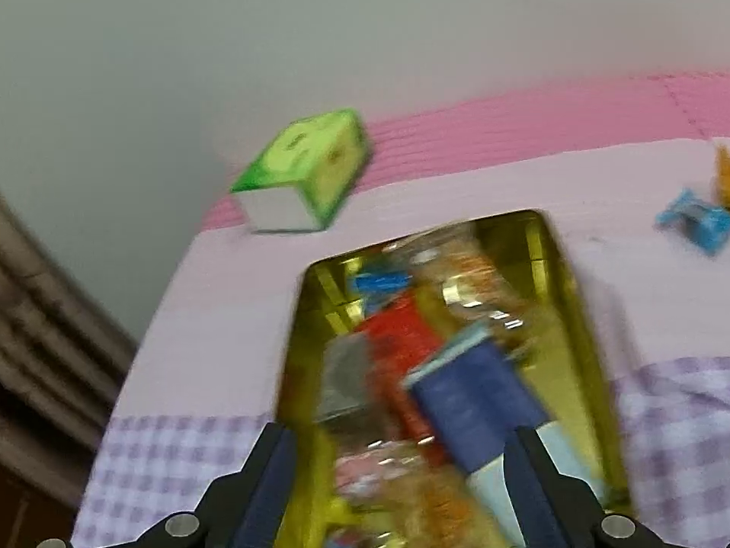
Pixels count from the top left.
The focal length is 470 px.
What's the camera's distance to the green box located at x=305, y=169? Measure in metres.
~0.420 metres
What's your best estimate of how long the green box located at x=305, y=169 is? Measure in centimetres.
~16.5 centimetres
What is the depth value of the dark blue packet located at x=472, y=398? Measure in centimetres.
~24.2 centimetres
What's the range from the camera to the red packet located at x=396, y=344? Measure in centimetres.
~30.1 centimetres
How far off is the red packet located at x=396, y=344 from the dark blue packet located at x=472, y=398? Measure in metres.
~0.075 metres
